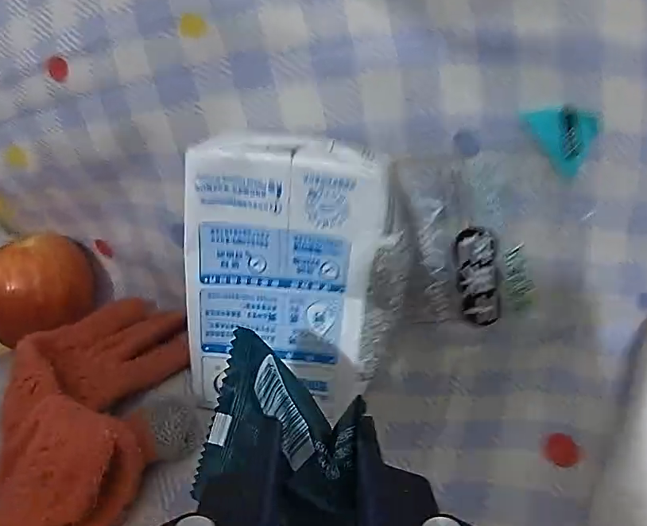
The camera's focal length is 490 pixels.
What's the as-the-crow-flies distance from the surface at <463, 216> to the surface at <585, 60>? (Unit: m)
0.079 m
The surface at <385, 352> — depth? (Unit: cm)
21.8 cm
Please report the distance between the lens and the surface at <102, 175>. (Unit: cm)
21.9 cm
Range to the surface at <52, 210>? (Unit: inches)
10.0 in
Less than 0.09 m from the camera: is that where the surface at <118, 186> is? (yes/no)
no
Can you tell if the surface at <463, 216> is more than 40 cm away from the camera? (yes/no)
no
